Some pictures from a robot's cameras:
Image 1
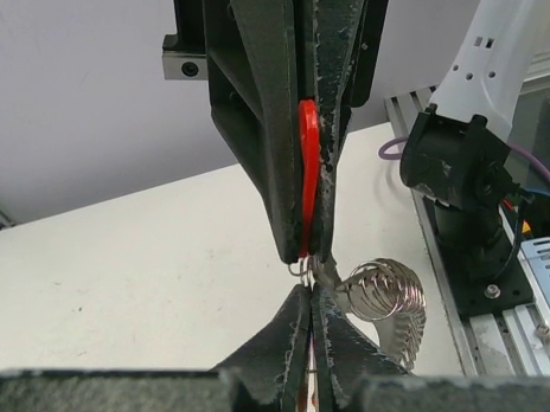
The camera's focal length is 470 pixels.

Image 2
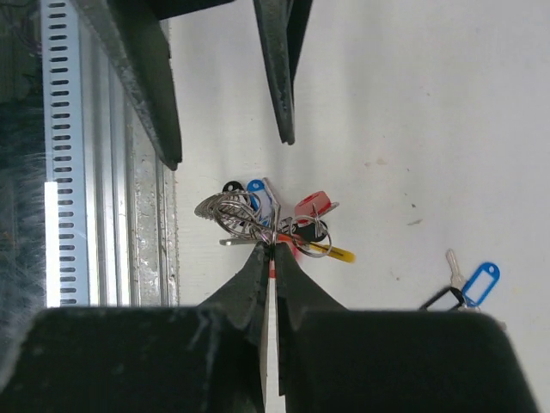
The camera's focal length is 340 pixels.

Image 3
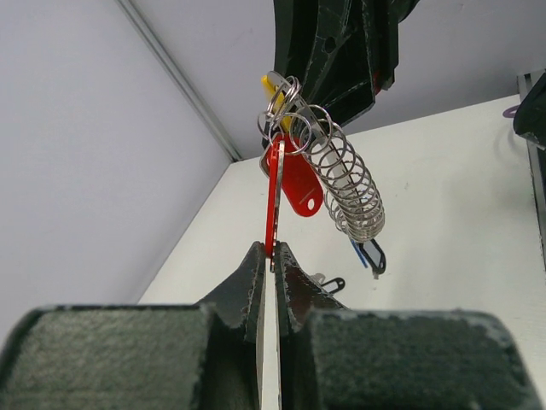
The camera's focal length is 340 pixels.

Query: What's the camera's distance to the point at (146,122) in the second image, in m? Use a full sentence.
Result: The range from the camera to the point at (146,122) in the second image is 0.118 metres.
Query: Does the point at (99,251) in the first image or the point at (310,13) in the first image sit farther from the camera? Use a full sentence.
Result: Comparing the point at (99,251) in the first image with the point at (310,13) in the first image, the object at greater depth is the point at (99,251) in the first image.
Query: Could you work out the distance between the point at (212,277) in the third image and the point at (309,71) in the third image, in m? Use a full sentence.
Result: In the real scene, the point at (212,277) in the third image and the point at (309,71) in the third image are separated by 0.512 metres, point to point.
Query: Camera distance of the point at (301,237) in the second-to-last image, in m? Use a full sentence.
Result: The distance between the lens and the point at (301,237) in the second-to-last image is 0.322 metres.
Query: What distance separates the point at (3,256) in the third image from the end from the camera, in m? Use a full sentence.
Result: The estimated depth of the point at (3,256) in the third image from the end from the camera is 0.766 metres.
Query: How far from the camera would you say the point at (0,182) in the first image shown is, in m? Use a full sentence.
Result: From where the picture was taken, the point at (0,182) in the first image shown is about 0.847 metres away.
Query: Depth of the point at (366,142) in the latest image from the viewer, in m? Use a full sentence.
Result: In camera coordinates, the point at (366,142) in the latest image has a depth of 0.710 metres.
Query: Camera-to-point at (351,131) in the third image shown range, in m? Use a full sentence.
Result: The camera sees the point at (351,131) in the third image shown at a depth of 0.823 metres.
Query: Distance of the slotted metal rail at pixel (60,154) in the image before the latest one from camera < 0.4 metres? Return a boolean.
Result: True
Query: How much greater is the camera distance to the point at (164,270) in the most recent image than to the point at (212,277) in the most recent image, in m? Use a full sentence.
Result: From the camera, the point at (164,270) in the most recent image is more distant than the point at (212,277) in the most recent image by 0.110 metres.
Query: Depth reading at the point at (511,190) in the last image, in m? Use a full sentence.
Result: Measured from the camera, the point at (511,190) in the last image is 0.450 metres away.
